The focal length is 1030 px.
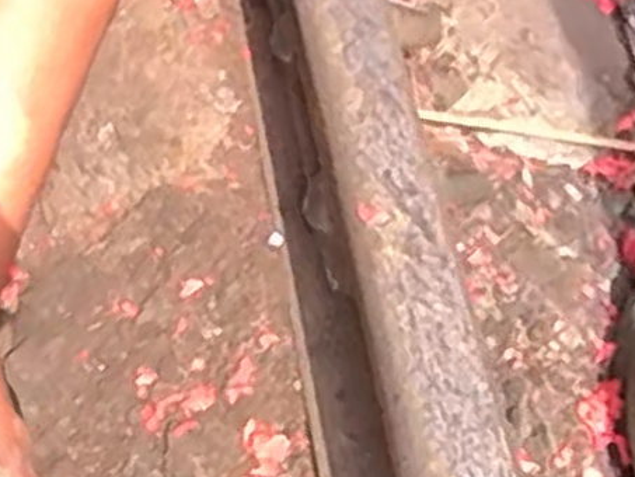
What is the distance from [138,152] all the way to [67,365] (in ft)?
0.40

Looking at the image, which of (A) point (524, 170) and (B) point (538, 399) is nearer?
(B) point (538, 399)

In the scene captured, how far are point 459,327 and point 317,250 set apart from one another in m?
0.11

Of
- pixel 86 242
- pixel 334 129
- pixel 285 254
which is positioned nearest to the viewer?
pixel 334 129

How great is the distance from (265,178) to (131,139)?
0.261 ft

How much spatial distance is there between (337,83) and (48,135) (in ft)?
0.44

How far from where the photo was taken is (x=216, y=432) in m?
0.46

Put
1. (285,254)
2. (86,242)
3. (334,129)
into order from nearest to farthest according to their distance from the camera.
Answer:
(334,129) < (285,254) < (86,242)

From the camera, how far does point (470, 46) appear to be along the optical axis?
0.60 metres

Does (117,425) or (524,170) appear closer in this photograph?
(117,425)

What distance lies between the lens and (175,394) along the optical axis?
0.47 metres

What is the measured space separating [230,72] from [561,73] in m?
0.18

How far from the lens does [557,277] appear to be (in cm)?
52.9

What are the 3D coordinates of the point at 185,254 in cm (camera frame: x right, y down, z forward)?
(-6.5, 0.8, 50.8)

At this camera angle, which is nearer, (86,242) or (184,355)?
(184,355)

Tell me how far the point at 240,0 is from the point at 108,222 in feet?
0.48

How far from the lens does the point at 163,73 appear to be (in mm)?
572

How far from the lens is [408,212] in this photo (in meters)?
0.42

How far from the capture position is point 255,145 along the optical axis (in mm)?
541

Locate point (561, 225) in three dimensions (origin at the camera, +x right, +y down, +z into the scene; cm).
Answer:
(12.5, -0.5, 55.5)

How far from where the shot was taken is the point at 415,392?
0.38 meters

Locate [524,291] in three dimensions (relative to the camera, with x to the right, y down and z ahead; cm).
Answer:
(9.9, 2.6, 51.0)

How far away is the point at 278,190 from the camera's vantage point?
20.51 inches
